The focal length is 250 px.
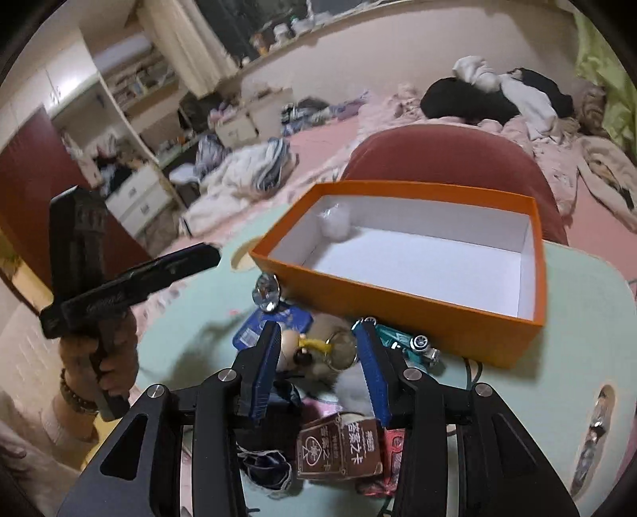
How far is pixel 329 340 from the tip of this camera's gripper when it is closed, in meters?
0.044

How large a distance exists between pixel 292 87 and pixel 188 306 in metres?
1.542

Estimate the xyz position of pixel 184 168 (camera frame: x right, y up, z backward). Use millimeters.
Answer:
(-1037, 754, -1571)

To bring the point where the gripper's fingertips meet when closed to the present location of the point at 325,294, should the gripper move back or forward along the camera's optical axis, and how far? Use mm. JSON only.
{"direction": "forward", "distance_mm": 58}

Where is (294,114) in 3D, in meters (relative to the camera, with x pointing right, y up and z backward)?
(-0.147, 0.930, -1.288)

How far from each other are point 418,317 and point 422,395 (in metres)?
0.082

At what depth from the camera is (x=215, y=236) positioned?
81.8cm

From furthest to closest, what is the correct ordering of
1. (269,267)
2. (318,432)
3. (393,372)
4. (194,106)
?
(194,106), (269,267), (318,432), (393,372)

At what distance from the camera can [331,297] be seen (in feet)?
0.608

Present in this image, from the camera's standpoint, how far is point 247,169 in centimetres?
84.4

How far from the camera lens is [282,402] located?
141mm

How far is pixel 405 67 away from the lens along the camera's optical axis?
85.8cm

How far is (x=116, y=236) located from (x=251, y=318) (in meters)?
1.655

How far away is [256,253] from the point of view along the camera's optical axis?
0.227 m

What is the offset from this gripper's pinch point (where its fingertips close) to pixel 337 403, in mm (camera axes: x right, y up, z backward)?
(13, -65, -29)

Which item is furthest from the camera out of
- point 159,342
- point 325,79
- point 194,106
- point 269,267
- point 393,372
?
point 194,106

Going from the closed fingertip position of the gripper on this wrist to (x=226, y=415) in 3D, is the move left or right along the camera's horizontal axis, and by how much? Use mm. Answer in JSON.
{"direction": "left", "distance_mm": 28}

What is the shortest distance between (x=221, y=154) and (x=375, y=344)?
1710 millimetres

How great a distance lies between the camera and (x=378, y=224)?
0.272 m

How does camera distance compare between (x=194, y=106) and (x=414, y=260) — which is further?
(x=194, y=106)

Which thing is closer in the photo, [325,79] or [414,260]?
[414,260]

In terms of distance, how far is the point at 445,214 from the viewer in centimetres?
20.9

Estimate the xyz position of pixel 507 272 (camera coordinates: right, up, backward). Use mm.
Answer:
(171, -6, -173)

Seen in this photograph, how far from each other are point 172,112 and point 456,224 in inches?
99.03

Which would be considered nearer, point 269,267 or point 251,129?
point 269,267

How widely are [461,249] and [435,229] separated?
3.4 centimetres

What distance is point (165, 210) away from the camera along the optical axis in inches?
64.89
